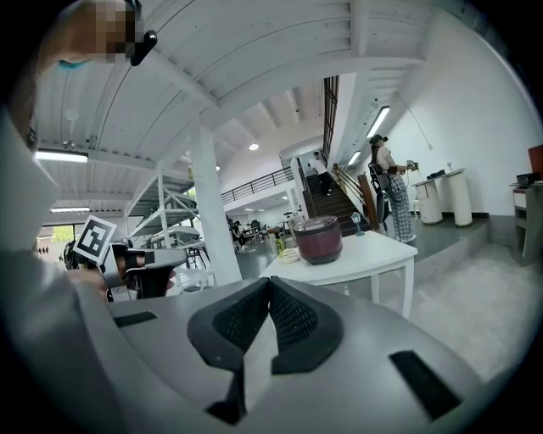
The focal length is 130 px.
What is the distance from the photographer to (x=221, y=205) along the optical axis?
5.288 ft

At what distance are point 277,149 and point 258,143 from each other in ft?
4.597

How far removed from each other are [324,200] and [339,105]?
9.733 feet

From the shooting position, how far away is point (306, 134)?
6.636 m

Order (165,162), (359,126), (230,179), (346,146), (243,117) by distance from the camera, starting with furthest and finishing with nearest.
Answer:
(230,179) > (243,117) > (346,146) > (359,126) > (165,162)

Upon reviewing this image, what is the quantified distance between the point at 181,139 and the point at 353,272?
265.2 cm

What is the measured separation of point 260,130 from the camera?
269.61 inches

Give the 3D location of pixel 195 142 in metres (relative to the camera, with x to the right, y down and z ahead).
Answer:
(-1.060, -1.019, 1.520)

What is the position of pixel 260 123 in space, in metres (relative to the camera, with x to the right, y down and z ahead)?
(-0.551, -5.152, 6.300)

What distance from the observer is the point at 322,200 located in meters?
4.375

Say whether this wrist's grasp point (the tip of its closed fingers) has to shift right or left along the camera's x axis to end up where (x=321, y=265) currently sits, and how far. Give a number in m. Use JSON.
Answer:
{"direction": "right", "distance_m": 0.267}

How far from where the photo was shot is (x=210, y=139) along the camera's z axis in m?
1.655

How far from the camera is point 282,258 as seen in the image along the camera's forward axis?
2.974ft

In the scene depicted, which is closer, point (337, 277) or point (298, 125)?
point (337, 277)

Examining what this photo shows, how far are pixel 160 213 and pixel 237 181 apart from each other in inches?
301.31

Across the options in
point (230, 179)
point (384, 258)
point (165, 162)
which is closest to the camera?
point (384, 258)

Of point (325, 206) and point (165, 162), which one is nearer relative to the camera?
point (165, 162)

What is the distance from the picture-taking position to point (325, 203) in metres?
4.160

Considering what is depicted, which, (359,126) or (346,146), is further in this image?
(346,146)

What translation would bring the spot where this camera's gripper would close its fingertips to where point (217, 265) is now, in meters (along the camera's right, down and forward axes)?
(-0.624, 0.553, 1.295)

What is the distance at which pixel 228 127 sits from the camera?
5754mm

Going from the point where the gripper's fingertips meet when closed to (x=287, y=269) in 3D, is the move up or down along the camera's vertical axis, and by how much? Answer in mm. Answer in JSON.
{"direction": "down", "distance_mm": 259}

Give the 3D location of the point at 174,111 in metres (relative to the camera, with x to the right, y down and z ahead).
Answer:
(-1.380, -1.484, 1.269)

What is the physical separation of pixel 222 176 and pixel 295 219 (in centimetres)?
748.2

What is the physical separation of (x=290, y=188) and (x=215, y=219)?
6.006 metres

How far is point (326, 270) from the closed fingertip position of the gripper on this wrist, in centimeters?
54.7

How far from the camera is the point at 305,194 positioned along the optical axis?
116.71 inches
